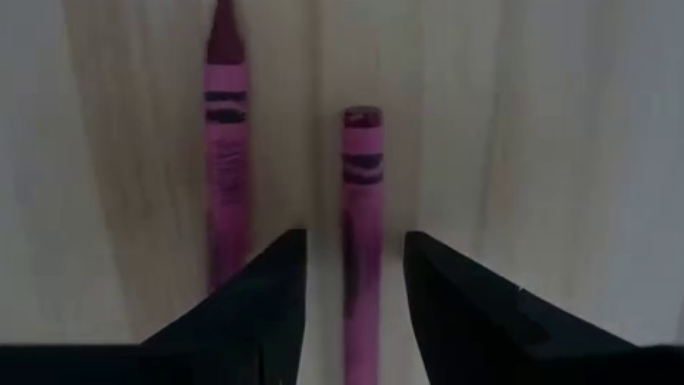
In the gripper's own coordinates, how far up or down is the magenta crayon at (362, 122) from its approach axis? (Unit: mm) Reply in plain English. According to the wrist camera, the magenta crayon at (362, 122) sits relative to the claw's center line at 31 millimetres up.
